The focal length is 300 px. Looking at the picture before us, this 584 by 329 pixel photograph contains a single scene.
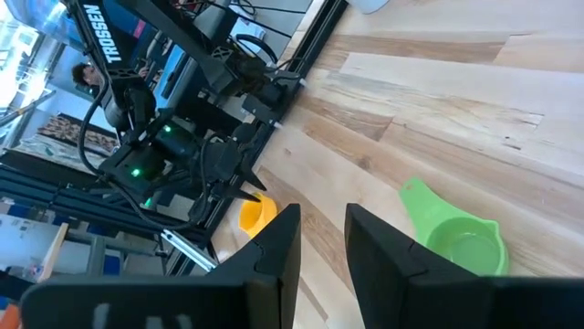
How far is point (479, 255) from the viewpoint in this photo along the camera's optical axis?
0.266 meters

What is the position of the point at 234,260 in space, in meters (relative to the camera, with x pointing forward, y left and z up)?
(0.065, 0.014, -0.020)

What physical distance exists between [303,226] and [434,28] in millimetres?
350

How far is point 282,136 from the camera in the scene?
62.6 cm

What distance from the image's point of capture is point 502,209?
0.273m

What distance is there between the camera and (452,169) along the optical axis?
32.3cm

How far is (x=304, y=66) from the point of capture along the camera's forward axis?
2.104ft

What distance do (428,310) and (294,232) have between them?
3.8 centimetres

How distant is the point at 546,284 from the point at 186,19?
582 millimetres

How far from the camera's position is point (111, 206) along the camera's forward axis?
56.5 centimetres

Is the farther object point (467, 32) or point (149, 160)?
point (149, 160)

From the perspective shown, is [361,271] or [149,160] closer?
[361,271]

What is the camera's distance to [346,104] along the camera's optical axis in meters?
0.506

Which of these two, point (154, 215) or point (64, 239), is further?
point (64, 239)

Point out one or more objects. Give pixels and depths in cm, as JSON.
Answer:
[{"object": "green cup", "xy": [461, 239], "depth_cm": 27.7}]

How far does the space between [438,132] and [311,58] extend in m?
0.373

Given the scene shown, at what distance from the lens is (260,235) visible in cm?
7.9

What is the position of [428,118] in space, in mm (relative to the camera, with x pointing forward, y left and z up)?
(371, -166, 61)
